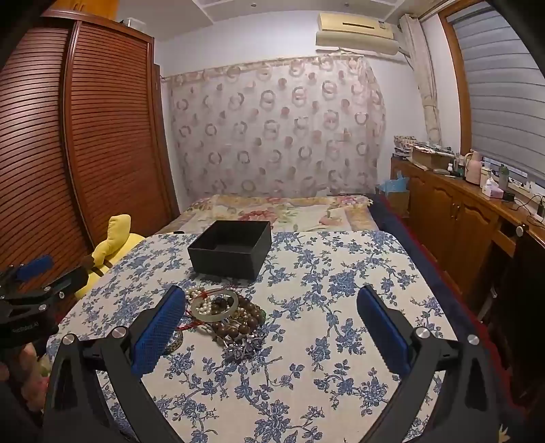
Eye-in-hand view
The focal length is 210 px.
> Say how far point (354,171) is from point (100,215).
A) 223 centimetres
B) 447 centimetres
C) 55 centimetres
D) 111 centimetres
A) 223 centimetres
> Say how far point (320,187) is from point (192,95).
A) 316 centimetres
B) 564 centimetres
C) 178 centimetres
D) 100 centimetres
C) 178 centimetres
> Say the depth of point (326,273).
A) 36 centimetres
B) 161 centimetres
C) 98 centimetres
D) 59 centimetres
A) 36 centimetres
